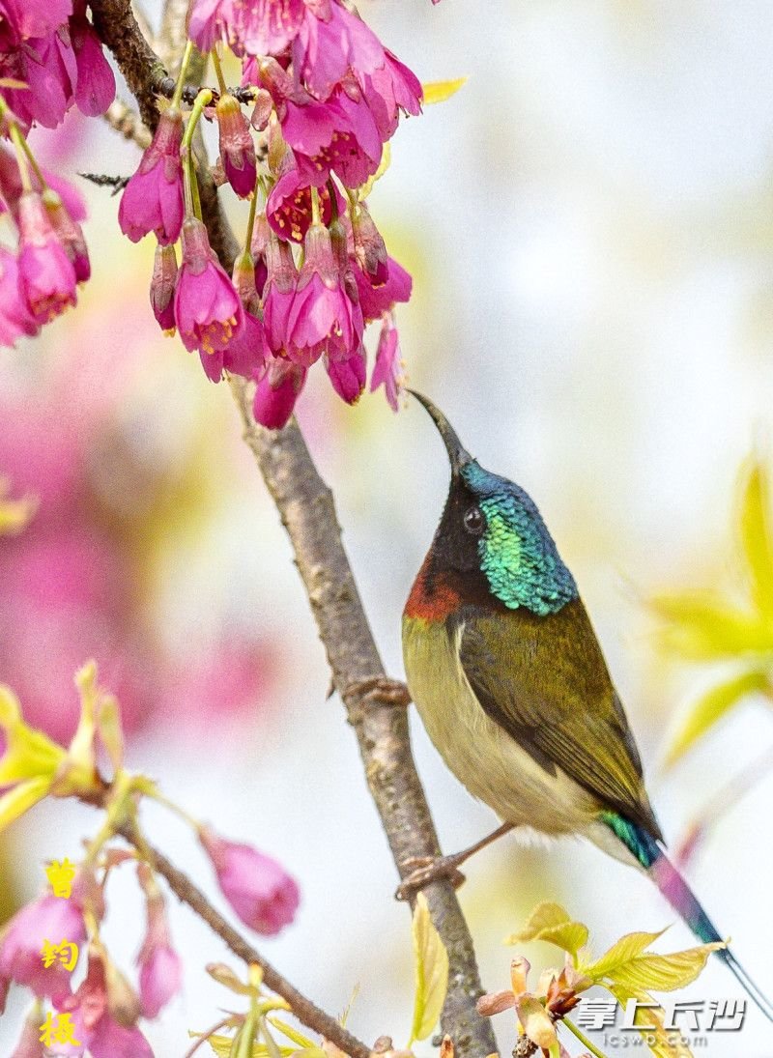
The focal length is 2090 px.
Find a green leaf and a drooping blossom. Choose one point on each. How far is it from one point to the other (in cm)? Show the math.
Green leaf: at (427, 972), depth ≈ 30.7 cm
Drooping blossom: at (157, 953), depth ≈ 29.3 cm
Gap across the image ≈ 3.9 cm
Depth gap = 30.7 - 29.3 = 1.4 cm
Straight-line distance = sqrt(gap across the image^2 + depth gap^2) = sqrt(3.9^2 + 1.4^2) = 4.1 cm
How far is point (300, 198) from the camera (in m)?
0.329
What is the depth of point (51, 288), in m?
0.308
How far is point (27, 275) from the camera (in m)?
0.308
